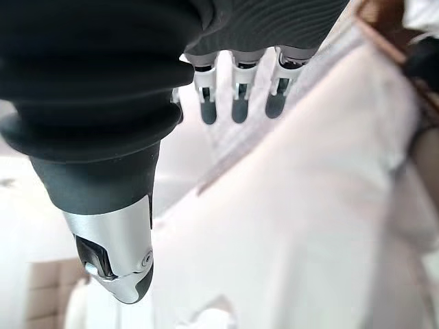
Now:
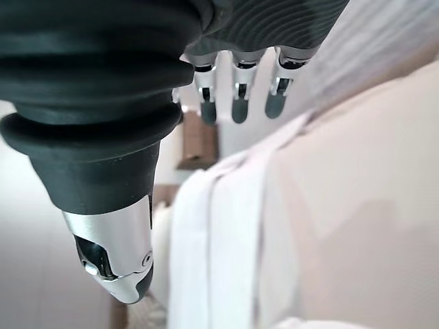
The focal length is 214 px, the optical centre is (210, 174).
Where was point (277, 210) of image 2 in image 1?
[166, 276]
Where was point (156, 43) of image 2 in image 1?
on the gripper
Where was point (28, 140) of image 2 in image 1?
on the gripper
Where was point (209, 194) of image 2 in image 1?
hidden
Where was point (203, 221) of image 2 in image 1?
hidden
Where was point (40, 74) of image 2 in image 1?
on the gripper
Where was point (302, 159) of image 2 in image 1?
[178, 233]
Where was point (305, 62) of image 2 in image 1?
on the gripper
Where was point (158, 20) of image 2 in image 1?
on the gripper
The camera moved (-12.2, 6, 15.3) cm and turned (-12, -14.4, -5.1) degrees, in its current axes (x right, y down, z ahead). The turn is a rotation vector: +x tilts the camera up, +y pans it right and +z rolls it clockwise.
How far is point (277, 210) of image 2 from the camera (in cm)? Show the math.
In image 1: (166, 276)
Lens distortion: small
Corrected for the turn = (166, 276) rotated by (12, 14.4, 5.1) degrees = (215, 222)
Shift in x = 215 - 277 = -62 px
Pixels from centre = 215 - 210 = 5 px
Depth = (focal length * move right - pixels from centre * move ahead) / shift = (214 * (-12.2) - 5 * 15.3) / (-62) = (-2610.8 - 76.5) / (-62) = -2687.3 / (-62) = 43.3 cm
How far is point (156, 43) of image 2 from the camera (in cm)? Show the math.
In image 1: it moves with the camera, so can't triangulate
Depth ~ 5.6 cm
